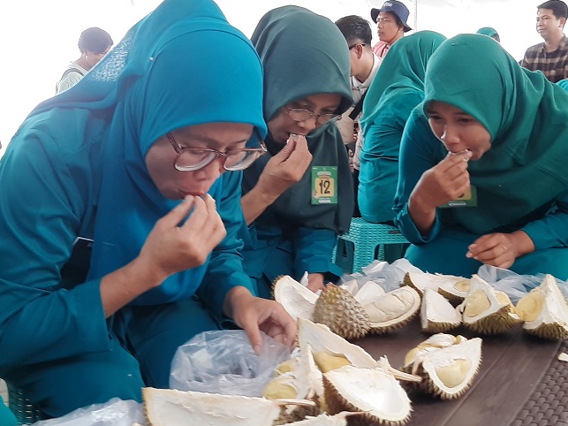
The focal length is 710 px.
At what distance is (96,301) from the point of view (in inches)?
47.0

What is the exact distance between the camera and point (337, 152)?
2285mm

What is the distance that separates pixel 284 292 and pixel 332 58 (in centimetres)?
81

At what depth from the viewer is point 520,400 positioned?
107 centimetres

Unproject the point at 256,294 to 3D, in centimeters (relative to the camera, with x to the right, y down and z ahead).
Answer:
(-8, 24, 207)

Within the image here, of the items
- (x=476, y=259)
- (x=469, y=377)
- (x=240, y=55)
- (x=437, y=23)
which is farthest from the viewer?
(x=437, y=23)

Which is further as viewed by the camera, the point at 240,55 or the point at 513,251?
the point at 513,251

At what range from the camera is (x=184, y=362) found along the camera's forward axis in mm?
1206

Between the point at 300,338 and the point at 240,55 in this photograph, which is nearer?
the point at 300,338

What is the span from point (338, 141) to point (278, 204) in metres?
0.31

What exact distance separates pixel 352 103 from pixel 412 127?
12.6 inches

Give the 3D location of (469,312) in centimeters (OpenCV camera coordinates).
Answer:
(37, 20, 141)

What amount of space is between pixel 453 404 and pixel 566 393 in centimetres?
20

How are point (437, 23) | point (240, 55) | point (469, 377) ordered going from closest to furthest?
point (469, 377) < point (240, 55) < point (437, 23)

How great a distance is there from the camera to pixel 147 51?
1388 millimetres

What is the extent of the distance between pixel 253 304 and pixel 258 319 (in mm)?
54

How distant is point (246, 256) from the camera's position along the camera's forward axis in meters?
2.13

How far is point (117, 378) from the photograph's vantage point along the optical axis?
4.25 ft

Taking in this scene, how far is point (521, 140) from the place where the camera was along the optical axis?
84.7 inches

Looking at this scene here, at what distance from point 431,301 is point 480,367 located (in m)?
0.24

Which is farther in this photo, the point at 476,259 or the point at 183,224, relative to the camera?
the point at 476,259

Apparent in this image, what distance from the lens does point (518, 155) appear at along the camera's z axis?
2.16m

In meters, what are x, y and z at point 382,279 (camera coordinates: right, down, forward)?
(0.24, 0.16, 1.71)
